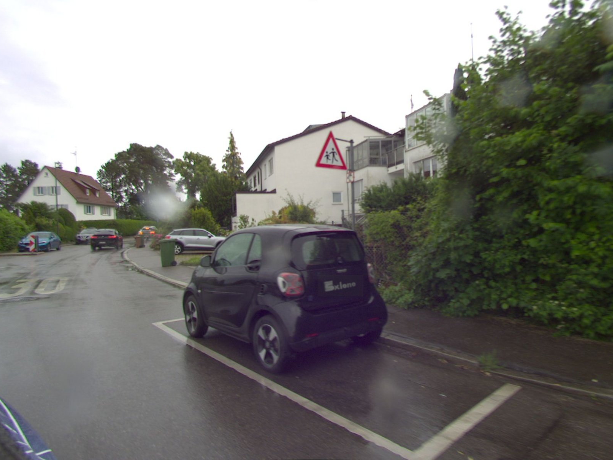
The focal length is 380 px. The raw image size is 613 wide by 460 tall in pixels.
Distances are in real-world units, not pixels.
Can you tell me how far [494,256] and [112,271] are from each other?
48.3 ft

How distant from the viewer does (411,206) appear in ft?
27.9

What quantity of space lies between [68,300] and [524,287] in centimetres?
919

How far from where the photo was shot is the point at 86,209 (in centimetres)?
5951

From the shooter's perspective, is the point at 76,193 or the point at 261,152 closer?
the point at 261,152

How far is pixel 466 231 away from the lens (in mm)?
5844

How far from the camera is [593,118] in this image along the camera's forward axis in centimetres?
446

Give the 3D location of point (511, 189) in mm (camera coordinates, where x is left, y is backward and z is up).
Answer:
(-3051, -5612, 584)

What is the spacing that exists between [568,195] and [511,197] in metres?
1.01

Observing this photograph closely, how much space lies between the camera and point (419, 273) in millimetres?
6175

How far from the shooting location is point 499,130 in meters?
5.54

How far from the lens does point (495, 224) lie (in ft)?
19.3

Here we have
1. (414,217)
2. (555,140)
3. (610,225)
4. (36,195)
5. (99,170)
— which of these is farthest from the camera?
(99,170)

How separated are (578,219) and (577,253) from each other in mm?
429

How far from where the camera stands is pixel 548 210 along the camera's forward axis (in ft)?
17.2

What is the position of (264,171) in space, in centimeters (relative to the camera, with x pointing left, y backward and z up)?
(351, -3250, 483)

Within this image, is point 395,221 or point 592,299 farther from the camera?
point 395,221

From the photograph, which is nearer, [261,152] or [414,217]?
[414,217]

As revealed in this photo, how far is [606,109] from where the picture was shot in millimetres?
4567

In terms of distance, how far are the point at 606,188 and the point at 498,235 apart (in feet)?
5.58

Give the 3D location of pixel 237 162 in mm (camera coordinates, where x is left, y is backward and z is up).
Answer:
(6232, -34951, 5955)

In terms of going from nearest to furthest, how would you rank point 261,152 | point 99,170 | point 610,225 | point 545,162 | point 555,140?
1. point 610,225
2. point 555,140
3. point 545,162
4. point 261,152
5. point 99,170

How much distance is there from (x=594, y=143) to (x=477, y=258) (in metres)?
2.08
